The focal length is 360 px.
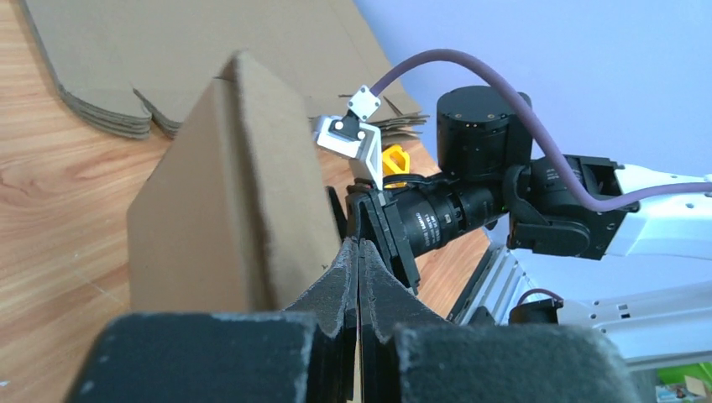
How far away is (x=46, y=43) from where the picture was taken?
31.3 centimetres

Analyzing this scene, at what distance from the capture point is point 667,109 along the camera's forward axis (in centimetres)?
54.1

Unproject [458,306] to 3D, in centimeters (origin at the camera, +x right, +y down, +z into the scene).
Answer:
(14.9, 15.6, 56.0)

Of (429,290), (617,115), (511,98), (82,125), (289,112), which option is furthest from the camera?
(617,115)

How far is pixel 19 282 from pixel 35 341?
4.2cm

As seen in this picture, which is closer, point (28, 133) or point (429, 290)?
point (28, 133)

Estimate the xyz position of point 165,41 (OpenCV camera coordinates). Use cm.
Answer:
(-22.0, -18.3, 40.2)

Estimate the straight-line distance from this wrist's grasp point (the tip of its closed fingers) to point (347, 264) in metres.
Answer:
0.037

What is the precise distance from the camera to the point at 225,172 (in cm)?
16.9

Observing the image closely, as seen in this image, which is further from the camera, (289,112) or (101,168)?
(101,168)

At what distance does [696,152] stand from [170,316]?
73.1 centimetres

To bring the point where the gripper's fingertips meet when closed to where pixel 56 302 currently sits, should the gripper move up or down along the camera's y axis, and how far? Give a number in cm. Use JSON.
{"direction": "down", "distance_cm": 5.2}

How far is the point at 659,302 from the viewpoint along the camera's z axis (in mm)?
364

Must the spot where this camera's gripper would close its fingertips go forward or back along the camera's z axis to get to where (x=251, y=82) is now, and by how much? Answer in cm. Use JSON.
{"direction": "forward", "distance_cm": 3.4}

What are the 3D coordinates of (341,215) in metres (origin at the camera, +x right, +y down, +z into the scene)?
(-0.019, 0.009, 0.319)

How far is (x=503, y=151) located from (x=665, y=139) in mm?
472

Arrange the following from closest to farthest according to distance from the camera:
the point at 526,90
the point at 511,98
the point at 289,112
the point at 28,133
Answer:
the point at 289,112
the point at 511,98
the point at 28,133
the point at 526,90

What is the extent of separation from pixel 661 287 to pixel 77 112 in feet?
2.850

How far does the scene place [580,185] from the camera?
0.248 meters

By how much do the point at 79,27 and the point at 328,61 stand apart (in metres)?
0.345

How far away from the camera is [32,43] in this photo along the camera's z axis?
32.3cm

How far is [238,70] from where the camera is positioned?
0.586 feet

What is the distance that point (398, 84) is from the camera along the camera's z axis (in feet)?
2.319

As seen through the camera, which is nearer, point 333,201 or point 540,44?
point 333,201

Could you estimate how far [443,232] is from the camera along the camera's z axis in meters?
0.286

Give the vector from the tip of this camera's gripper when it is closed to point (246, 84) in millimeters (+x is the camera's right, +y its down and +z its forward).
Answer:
(-56, -77, 30)

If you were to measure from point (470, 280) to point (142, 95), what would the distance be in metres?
0.533
